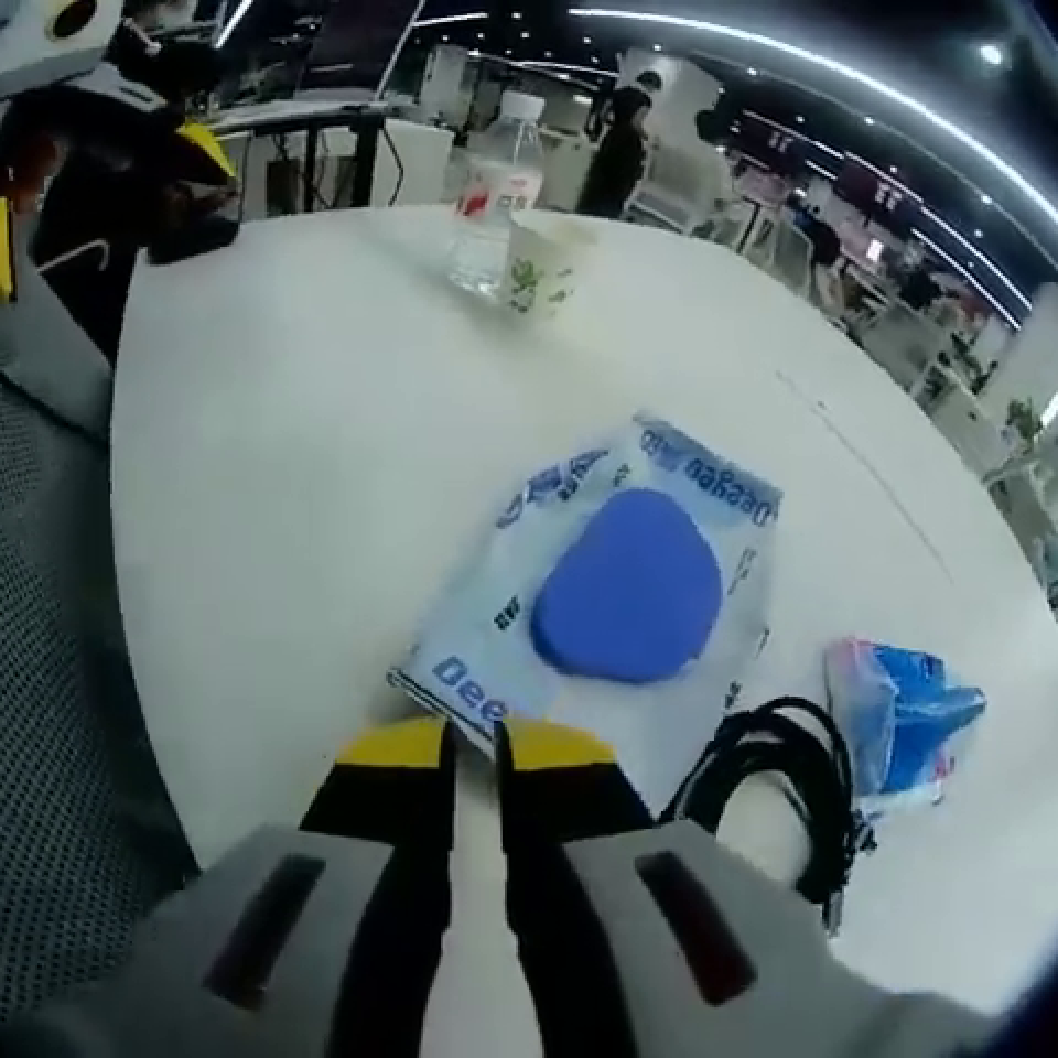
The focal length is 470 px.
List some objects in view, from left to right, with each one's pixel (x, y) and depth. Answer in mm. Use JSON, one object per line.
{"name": "white blue plastic bag", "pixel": [474, 662], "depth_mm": 154}
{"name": "clear plastic bottle", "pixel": [505, 170], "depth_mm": 274}
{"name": "paper cup", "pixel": [547, 250], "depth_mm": 275}
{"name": "blue clay slab", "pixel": [638, 596], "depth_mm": 183}
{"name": "gray mesh chair", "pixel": [679, 188], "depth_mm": 2119}
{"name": "gray mesh chair", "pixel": [781, 250], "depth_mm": 1745}
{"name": "black cable", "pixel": [818, 776], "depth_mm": 141}

